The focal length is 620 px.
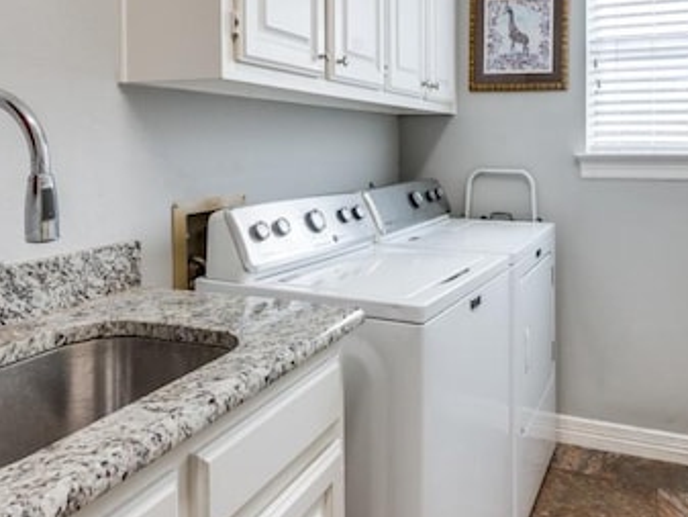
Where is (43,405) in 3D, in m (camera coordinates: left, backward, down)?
(0.50, -1.20, 0.24)

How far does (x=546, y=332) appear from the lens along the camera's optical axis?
2.34 m

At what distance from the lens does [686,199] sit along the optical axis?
7.46 ft

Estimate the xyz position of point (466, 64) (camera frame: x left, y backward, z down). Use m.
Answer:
(-0.54, -2.61, -0.85)

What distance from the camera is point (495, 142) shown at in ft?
8.61

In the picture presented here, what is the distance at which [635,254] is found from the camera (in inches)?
94.5

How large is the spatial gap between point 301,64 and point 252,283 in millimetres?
549

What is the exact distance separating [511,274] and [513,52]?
1172mm

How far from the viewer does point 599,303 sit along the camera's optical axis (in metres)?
2.50

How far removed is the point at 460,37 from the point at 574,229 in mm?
977

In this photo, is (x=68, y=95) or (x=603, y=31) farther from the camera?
(x=603, y=31)

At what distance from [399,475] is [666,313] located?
1555 mm

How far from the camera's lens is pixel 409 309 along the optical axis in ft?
4.31

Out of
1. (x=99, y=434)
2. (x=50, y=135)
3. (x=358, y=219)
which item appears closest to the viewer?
(x=99, y=434)

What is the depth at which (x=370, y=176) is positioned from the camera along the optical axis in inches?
102

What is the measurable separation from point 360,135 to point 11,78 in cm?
144

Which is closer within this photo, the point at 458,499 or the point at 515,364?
the point at 458,499

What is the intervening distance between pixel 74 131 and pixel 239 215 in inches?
16.5

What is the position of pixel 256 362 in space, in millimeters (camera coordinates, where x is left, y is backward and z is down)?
(122, -978, 148)

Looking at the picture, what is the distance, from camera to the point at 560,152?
249 centimetres

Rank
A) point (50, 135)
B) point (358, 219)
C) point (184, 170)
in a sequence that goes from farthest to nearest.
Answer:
point (358, 219)
point (184, 170)
point (50, 135)

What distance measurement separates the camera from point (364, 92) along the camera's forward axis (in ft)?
6.10
